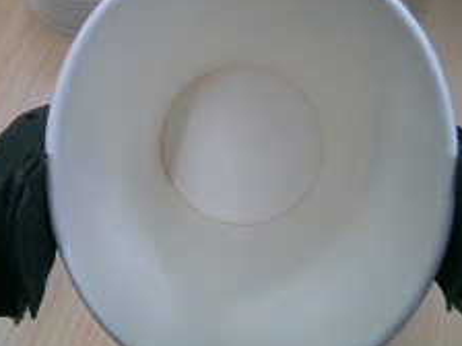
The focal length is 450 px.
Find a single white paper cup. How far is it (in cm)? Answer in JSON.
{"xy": [252, 153], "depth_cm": 13.0}
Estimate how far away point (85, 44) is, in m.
0.081
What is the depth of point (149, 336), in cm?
8.0
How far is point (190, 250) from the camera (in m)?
0.108
